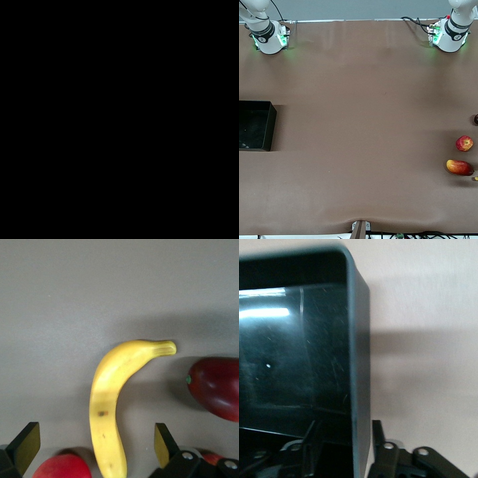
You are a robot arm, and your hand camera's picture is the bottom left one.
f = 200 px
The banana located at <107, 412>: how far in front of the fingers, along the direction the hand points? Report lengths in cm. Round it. About 6 cm.
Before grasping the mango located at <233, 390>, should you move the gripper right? Yep
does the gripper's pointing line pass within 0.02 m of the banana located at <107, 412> Yep
